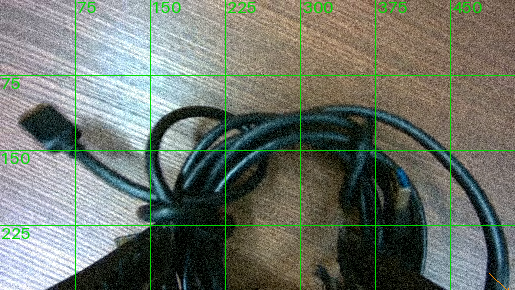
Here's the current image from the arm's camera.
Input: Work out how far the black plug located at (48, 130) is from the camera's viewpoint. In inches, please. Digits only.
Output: 5.2
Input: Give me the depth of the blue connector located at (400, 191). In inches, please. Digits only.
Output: 4.5
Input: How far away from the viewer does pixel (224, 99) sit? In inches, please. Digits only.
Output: 5.6
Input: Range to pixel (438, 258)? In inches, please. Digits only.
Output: 5.8
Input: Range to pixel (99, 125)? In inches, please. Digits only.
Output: 5.5
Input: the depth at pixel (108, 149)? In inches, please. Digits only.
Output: 5.5
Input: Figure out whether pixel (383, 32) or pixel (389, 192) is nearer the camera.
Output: pixel (389, 192)
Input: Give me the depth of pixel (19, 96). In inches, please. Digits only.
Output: 5.4
